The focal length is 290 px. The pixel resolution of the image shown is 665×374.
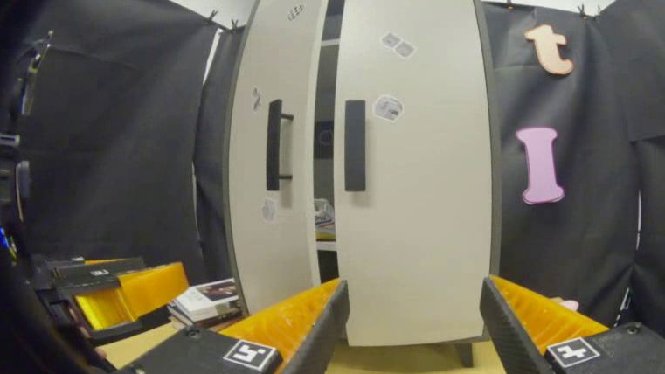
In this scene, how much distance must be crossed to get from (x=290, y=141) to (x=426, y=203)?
0.823ft

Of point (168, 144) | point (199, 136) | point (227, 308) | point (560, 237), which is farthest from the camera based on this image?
point (199, 136)

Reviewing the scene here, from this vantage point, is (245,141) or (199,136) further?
(199,136)

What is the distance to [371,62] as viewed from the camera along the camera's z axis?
1.428ft

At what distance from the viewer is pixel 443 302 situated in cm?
40.5

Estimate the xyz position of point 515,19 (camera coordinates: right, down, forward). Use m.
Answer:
(0.775, -0.890, 0.855)

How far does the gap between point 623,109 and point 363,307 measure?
4.160 ft

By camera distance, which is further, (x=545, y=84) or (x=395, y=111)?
(x=545, y=84)

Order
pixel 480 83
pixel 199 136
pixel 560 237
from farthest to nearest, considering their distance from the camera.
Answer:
1. pixel 199 136
2. pixel 560 237
3. pixel 480 83

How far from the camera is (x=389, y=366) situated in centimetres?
47.4

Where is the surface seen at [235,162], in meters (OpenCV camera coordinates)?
(-0.207, -0.053, 0.564)

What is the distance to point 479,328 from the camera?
0.385 metres

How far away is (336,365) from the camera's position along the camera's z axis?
495mm

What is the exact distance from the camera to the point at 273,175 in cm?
46.2

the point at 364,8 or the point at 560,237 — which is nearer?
the point at 364,8

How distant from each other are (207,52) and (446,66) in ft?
3.976

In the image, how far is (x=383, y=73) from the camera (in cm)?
43.1

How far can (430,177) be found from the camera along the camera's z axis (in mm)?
418

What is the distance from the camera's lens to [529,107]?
841mm

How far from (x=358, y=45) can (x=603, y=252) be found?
3.924ft

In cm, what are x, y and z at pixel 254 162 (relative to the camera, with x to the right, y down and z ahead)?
(-15.2, -5.0, 52.4)

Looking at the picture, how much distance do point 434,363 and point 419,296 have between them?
9.24 inches

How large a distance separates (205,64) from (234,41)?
0.187 metres
